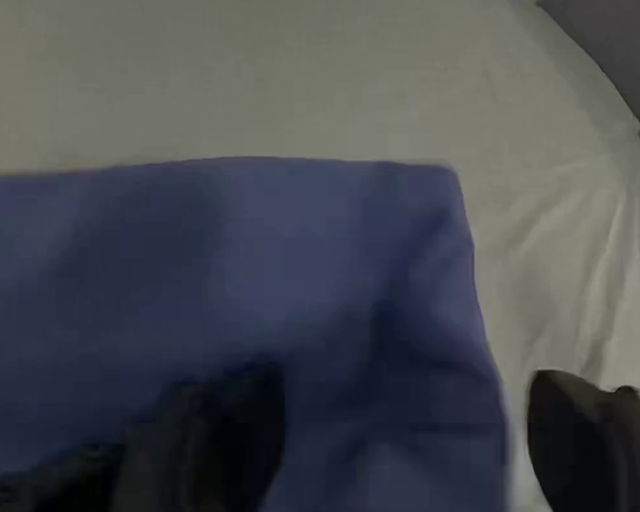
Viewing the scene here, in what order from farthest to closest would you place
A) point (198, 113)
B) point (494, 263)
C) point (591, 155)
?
1. point (591, 155)
2. point (494, 263)
3. point (198, 113)

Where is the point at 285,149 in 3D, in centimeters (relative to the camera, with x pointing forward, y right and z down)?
(18.4, -1.9, -5.4)

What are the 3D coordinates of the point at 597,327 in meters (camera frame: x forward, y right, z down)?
(0.236, 0.221, 0.066)

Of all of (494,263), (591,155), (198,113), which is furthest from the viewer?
(591,155)

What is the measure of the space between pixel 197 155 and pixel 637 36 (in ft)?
3.343

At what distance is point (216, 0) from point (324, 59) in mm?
89

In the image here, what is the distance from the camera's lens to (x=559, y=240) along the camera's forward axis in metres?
0.252

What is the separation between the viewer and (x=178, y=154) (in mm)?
161

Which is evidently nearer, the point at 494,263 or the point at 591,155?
the point at 494,263

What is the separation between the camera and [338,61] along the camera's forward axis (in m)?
0.228

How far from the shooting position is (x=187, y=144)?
0.164 m

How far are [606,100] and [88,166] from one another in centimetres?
77.5

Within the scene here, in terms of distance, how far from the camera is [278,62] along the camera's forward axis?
0.673 feet

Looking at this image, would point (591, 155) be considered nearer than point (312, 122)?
No

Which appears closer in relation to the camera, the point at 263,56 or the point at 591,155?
the point at 263,56

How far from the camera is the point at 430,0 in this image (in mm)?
338

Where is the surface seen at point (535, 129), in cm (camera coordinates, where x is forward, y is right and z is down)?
(30.8, 21.5, -12.8)

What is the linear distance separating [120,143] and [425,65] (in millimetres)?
241

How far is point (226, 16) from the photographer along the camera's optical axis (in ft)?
0.670

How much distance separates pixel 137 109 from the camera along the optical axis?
6.26 inches

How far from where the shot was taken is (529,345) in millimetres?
202

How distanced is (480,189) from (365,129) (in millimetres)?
93

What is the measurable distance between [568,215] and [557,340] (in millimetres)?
128
